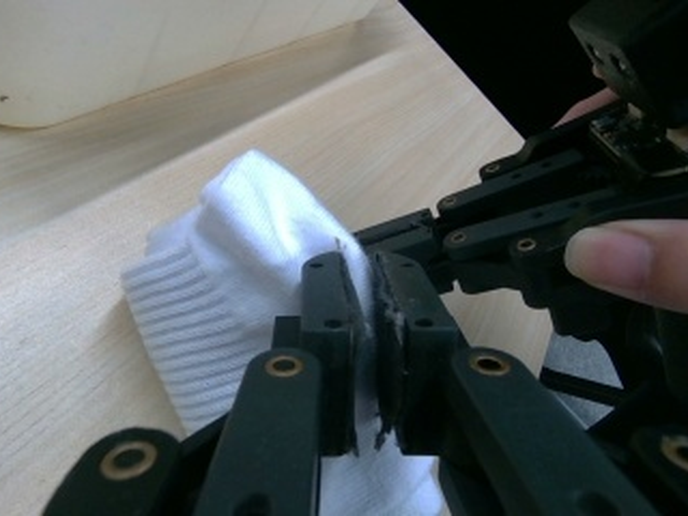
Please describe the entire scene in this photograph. A black gripper with two jaws is holding a white, knitted fabric item on a light wood-grain surface. A second black mechanical gripper reaches in from the right, where part of a person's hand is also visible. A pale object stands at the upper left, and the area at the upper right is dark.
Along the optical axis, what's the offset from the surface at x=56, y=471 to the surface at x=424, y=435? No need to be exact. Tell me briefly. About -41 millimetres.
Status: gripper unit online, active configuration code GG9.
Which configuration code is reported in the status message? GG9
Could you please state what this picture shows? The picture shows black mechanical grippers handling a white knitted fabric item on a light wooden surface, with a person's fingers visible at the right.
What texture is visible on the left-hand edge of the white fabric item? It has a ribbed knit texture with parallel ridges.
